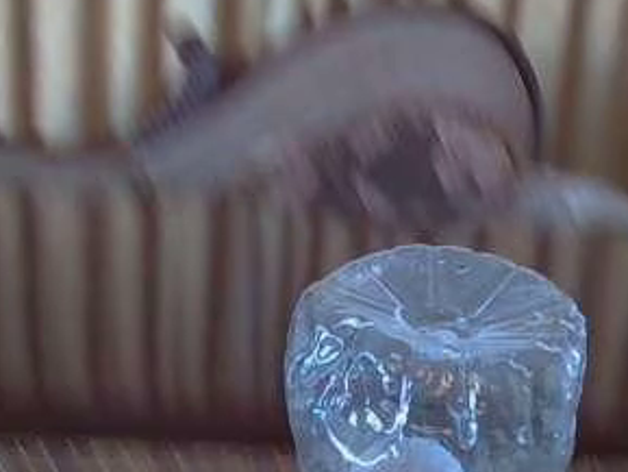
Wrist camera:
Give the 3D distance separating pixel (424, 83) and pixel (440, 185). approximately 30 centimetres
Give the 3D distance separating pixel (307, 168) and pixel (201, 98). approximately 38 centimetres
Give the 3D distance separating pixel (105, 159) and pixel (105, 72). approximately 62 centimetres
Pixel (105, 72) — depth? approximately 243 centimetres
Tell me the distance from the viewpoint to pixel (448, 185). approximately 167 centimetres
